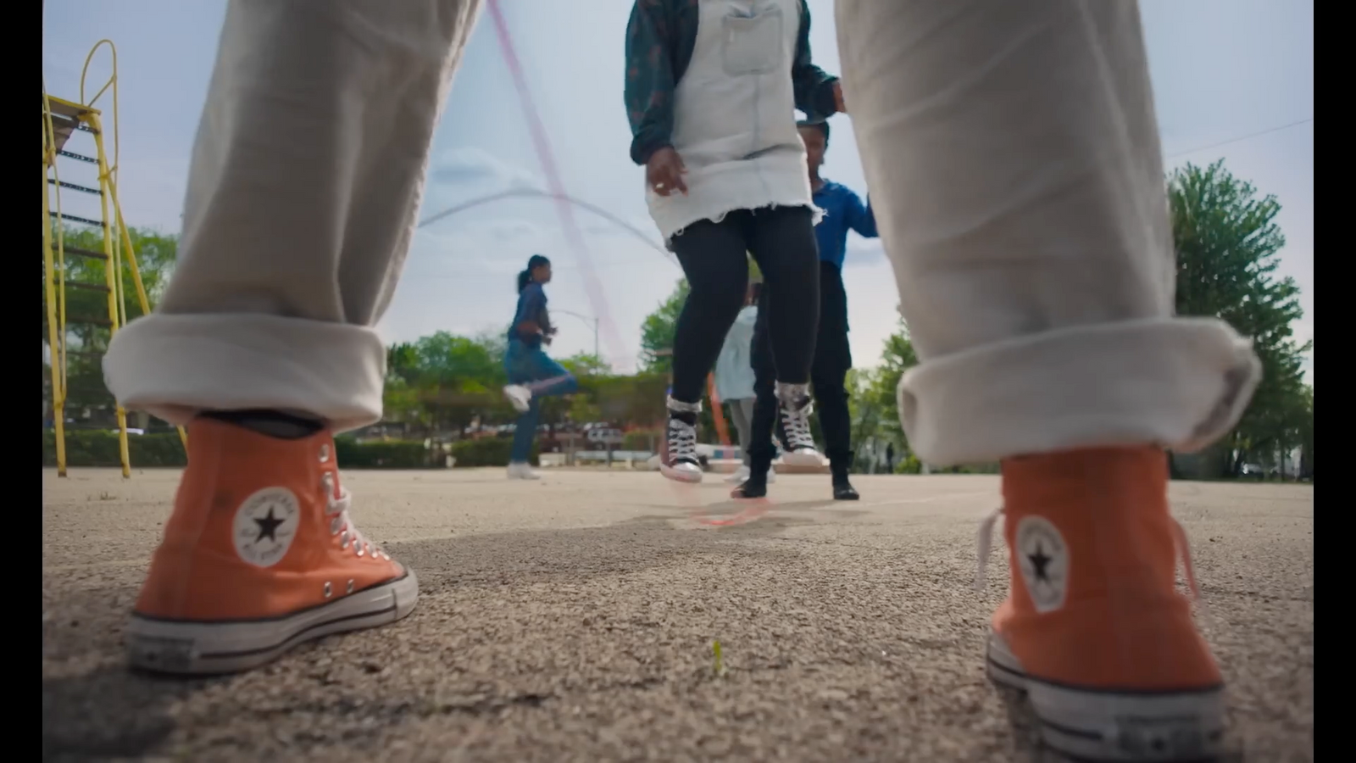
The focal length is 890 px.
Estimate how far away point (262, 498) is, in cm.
58.5
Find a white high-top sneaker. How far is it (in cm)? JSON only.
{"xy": [797, 426], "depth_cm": 194.0}
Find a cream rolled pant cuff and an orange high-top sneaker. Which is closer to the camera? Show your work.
Cream rolled pant cuff: pixel (1080, 392), depth ≈ 46.5 cm
Orange high-top sneaker: pixel (258, 557), depth ≈ 57.5 cm
Depths: 46.5 < 57.5
Answer: cream rolled pant cuff
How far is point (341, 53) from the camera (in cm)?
58.7
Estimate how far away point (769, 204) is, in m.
1.562
